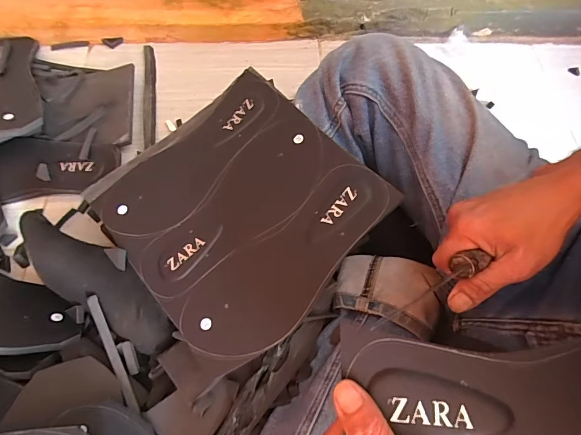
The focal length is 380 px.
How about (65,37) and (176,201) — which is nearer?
(176,201)

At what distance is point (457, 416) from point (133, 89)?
592mm

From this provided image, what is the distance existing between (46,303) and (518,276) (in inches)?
18.25

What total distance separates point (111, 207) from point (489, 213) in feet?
1.28

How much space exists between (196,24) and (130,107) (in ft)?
0.65

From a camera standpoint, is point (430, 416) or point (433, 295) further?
point (433, 295)

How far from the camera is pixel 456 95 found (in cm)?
40.3

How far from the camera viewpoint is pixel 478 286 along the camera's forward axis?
0.29 m

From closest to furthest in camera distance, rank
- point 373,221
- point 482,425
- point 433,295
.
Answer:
point 482,425 → point 373,221 → point 433,295

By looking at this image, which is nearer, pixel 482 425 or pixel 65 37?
pixel 482 425

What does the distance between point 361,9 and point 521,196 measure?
1.677ft

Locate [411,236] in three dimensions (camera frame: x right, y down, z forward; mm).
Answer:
(143, 23, 441)

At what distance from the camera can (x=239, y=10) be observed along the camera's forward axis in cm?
65.3

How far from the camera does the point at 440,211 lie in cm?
39.1

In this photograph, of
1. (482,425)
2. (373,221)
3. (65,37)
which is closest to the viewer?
(482,425)

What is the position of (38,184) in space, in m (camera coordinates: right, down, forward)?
(-0.340, -0.044, 0.506)

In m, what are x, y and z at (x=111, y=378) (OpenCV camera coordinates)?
(-0.174, 0.157, 0.366)

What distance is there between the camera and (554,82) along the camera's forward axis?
0.66m

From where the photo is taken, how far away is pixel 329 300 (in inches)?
17.09

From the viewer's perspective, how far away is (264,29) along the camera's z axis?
2.147 feet

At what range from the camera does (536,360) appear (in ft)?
0.73

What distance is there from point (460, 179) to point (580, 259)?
12.6 centimetres

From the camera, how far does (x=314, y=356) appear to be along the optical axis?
0.41 meters
